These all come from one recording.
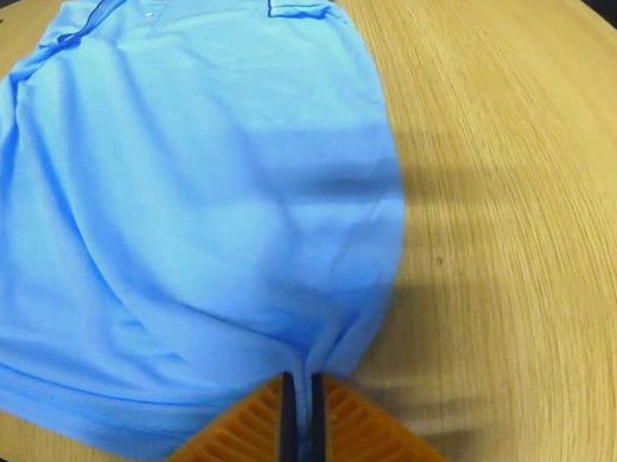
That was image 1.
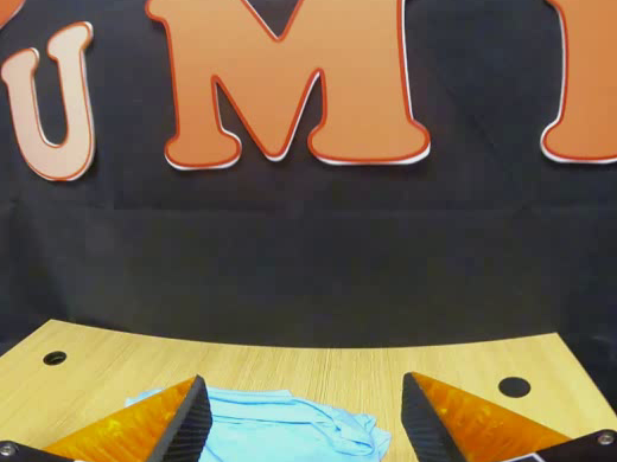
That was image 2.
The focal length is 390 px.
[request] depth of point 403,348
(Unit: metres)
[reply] 0.615
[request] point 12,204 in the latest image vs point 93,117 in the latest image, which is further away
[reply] point 12,204 in the latest image
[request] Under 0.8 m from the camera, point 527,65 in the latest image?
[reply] Yes
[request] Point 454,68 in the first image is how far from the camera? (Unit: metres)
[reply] 0.239
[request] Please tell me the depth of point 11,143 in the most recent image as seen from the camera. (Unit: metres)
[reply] 0.516
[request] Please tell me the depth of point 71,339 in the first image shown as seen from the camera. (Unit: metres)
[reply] 0.144
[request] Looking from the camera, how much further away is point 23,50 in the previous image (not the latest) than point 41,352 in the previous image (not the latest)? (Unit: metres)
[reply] 0.169
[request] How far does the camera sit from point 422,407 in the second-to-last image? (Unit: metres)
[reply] 0.134
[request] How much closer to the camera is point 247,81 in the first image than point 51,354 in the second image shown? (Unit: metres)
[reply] 0.373
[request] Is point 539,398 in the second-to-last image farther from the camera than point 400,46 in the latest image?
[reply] No
